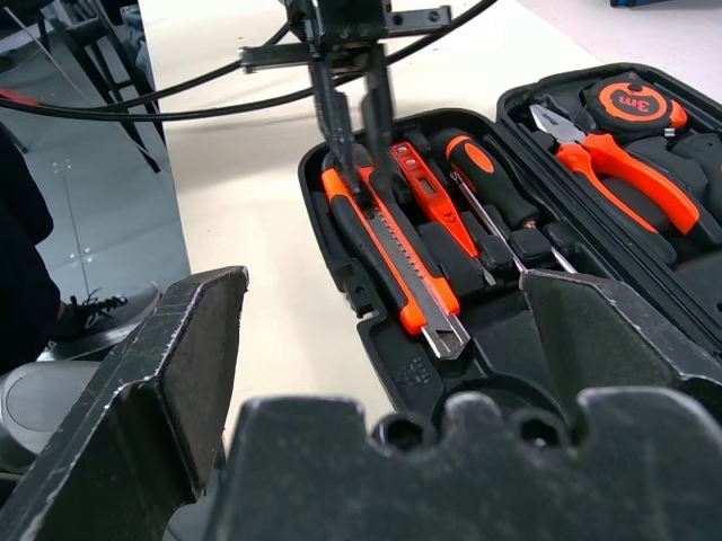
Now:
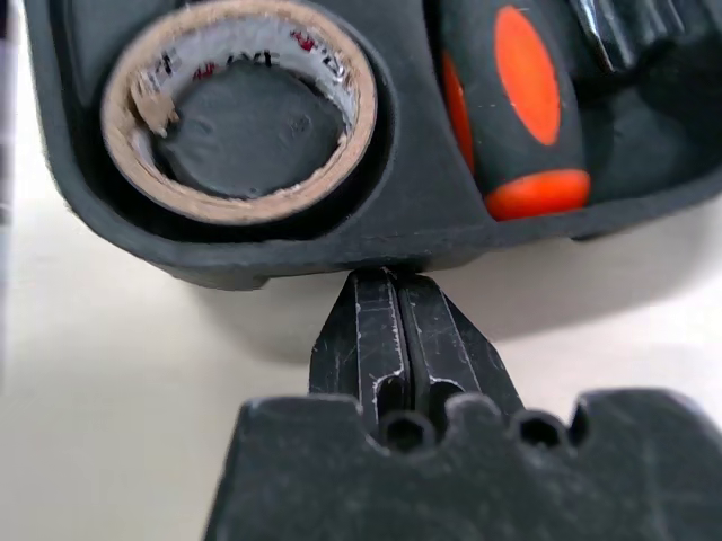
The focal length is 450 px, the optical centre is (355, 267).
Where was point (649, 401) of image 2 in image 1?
on the gripper
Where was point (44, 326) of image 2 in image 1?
out of view
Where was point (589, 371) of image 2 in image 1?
out of view
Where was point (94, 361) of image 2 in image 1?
out of view
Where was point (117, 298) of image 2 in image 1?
out of view
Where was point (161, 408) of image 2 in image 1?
out of view
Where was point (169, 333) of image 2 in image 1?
out of view
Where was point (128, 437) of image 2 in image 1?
out of view
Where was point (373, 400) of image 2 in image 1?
on the gripper
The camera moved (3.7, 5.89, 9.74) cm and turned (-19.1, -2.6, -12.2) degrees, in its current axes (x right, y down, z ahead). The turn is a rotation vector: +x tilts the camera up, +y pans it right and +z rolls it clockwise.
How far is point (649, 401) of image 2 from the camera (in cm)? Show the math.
Same point in image 1: it moves with the camera, so can't triangulate
Depth ≈ 5.4 cm
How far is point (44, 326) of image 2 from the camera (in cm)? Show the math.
Same point in image 1: out of view, so can't triangulate
Depth ≈ 10.4 cm
